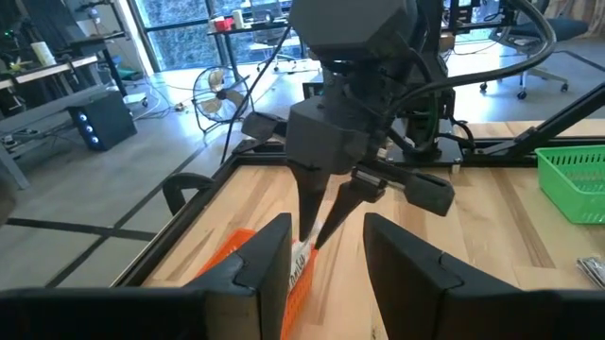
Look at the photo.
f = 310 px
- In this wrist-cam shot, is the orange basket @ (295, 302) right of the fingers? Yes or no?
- no
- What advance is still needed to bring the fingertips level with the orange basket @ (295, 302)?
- ~15 cm
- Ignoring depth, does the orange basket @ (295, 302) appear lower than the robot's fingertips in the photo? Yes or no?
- yes
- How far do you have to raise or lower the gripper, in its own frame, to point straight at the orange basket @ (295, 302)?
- down 17 cm
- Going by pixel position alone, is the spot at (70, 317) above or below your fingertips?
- below
